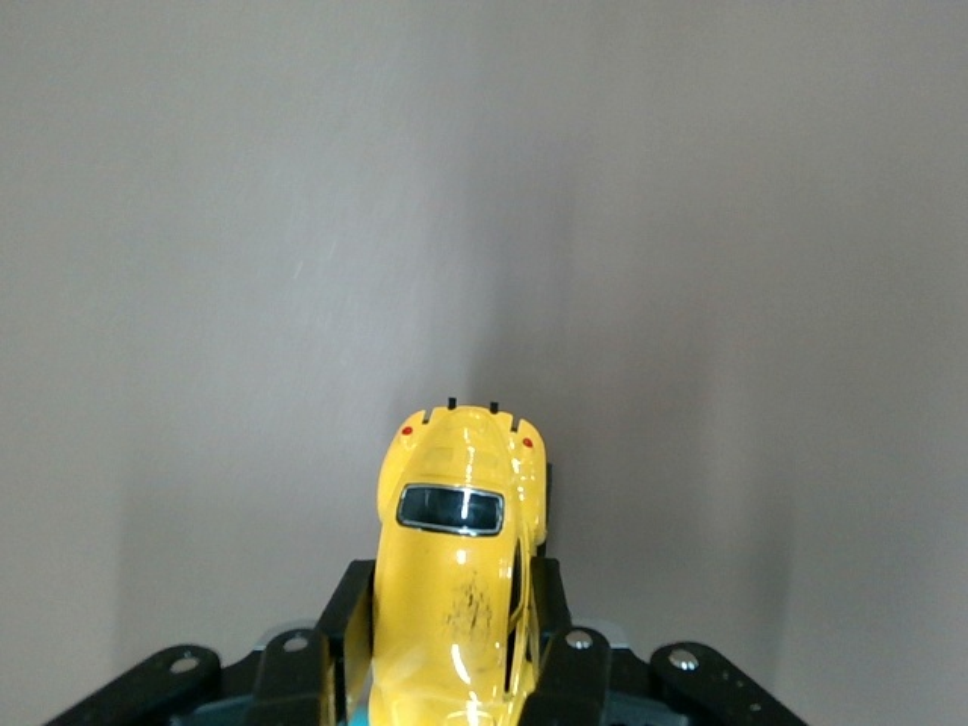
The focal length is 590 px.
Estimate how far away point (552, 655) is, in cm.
11.2
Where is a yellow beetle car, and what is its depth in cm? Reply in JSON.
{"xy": [462, 495], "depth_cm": 14.5}
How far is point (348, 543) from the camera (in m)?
0.272
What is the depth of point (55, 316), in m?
0.260
